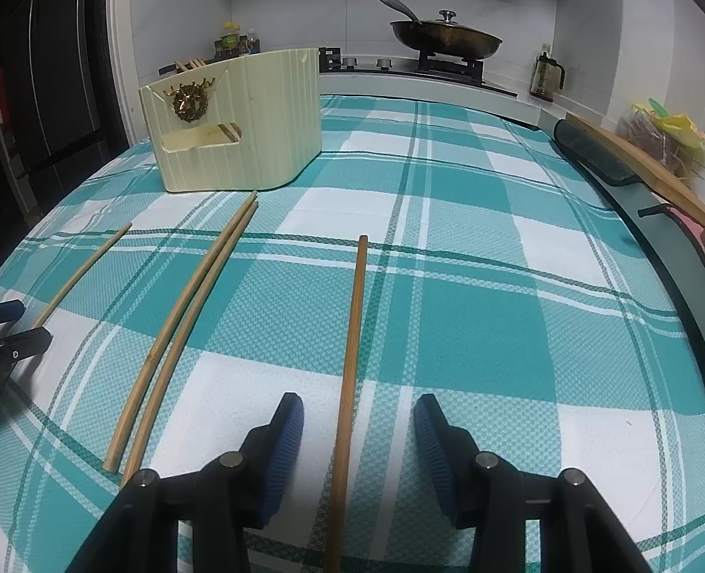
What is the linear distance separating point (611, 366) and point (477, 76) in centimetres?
85.7

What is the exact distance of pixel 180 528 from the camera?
3.04 inches

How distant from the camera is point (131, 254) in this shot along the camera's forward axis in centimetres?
20.4

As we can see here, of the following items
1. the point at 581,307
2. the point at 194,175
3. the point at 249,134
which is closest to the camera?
the point at 581,307

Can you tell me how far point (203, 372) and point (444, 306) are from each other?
12.9 cm

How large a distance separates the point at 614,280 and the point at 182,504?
0.954ft

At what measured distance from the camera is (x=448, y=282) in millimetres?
173

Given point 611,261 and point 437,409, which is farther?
point 611,261

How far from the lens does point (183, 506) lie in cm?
5.6

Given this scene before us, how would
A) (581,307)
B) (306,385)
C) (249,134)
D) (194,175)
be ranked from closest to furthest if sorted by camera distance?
(306,385) → (581,307) → (249,134) → (194,175)

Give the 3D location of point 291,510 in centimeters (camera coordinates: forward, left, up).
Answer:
(8.9, 2.3, -8.2)

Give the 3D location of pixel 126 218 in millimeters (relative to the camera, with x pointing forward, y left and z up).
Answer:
(250, 234, 78)

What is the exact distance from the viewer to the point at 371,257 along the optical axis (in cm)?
18.9

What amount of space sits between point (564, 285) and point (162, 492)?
236 millimetres

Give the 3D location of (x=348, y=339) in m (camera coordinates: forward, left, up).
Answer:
(0.145, 0.002, -0.025)

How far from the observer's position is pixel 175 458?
0.325 feet

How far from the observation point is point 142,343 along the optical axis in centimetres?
14.2

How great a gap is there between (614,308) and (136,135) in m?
1.052

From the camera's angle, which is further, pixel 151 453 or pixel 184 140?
pixel 184 140

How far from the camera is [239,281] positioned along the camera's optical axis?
175 mm

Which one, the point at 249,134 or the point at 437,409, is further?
the point at 249,134

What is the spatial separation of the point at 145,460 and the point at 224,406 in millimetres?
48

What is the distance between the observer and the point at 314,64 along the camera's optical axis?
243 mm
